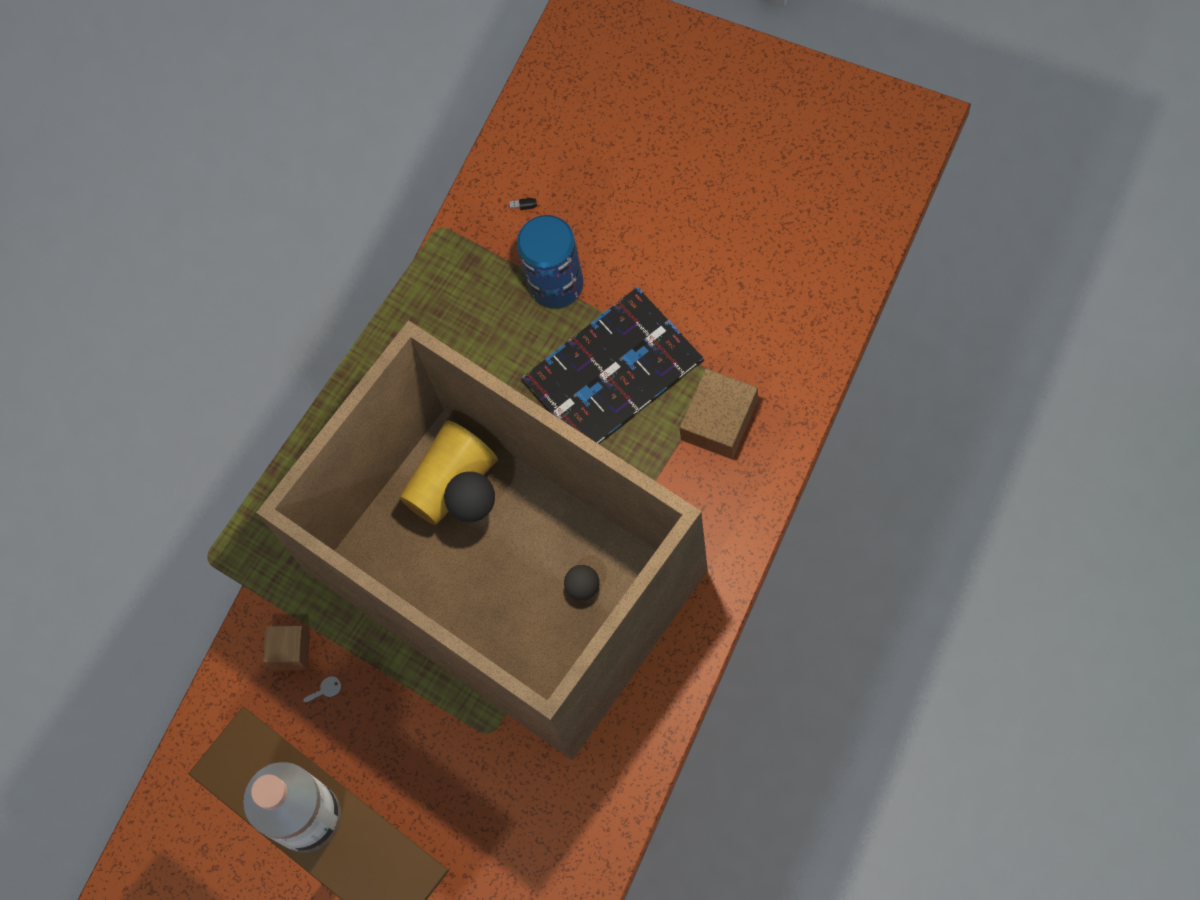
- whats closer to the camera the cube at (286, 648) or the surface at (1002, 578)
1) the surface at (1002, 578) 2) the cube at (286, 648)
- 2) the cube at (286, 648)
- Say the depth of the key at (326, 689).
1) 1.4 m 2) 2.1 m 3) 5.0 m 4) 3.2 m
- 2) 2.1 m
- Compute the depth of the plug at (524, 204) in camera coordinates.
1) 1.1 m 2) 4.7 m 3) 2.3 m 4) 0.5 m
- 3) 2.3 m
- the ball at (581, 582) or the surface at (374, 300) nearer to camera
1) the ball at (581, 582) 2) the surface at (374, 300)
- 1) the ball at (581, 582)
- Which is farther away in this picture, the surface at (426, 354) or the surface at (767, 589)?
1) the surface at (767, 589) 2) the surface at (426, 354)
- 1) the surface at (767, 589)
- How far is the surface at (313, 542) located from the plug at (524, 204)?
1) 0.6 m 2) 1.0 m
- 1) 0.6 m
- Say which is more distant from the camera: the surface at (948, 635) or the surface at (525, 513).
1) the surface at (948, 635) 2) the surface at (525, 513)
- 1) the surface at (948, 635)
